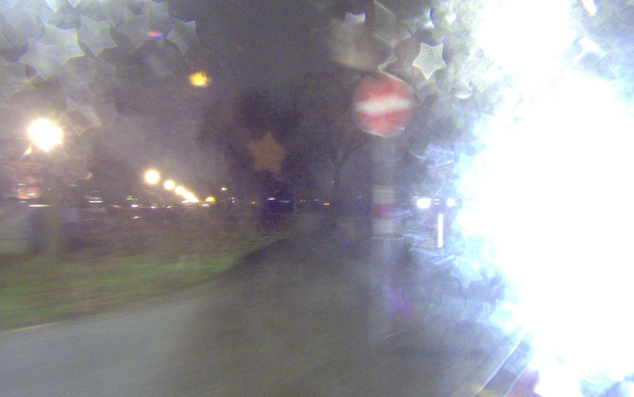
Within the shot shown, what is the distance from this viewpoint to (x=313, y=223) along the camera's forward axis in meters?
22.3

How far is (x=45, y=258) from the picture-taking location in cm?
729

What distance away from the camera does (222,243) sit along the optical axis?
39.7ft

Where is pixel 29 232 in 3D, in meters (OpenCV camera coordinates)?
(-7.86, 0.90, 9.55)

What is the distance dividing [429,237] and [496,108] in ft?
26.0

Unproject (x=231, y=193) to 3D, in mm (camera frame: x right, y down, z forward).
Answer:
(-7883, -421, 33090)

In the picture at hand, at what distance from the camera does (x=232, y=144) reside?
26.6 meters

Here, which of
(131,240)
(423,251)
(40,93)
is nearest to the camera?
(40,93)

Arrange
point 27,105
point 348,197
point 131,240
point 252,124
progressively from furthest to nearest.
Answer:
1. point 348,197
2. point 252,124
3. point 131,240
4. point 27,105

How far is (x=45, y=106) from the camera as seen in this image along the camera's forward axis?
7098mm

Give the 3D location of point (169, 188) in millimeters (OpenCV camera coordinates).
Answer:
(-24064, -1624, 57816)

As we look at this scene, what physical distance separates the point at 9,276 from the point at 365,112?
22.8ft

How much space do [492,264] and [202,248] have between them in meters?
7.70

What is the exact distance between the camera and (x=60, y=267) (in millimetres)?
6228

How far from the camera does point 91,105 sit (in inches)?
324

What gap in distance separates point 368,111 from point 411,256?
278 inches

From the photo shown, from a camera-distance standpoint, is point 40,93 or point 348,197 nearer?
point 40,93

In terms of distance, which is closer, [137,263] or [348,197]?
[137,263]

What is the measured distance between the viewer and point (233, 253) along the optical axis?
10.0m

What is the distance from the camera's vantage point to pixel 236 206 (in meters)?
32.7

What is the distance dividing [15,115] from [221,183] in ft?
72.8

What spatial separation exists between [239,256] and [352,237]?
6.72m
